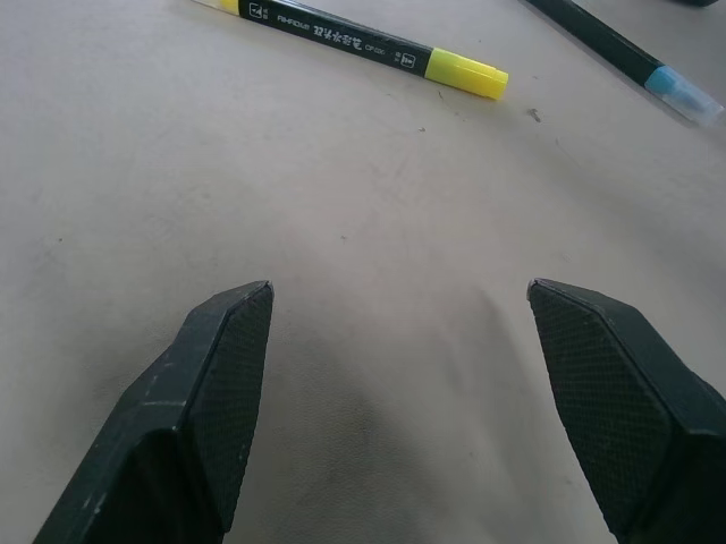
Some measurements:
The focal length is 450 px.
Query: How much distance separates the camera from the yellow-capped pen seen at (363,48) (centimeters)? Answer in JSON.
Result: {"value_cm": 17.2}
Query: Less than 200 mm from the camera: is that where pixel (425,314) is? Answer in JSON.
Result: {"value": true}
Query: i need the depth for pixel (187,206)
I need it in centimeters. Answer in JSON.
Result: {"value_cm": 12.3}
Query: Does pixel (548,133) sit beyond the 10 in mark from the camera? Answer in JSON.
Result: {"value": false}
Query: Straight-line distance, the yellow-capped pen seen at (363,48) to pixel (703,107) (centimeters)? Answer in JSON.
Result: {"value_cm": 14.6}
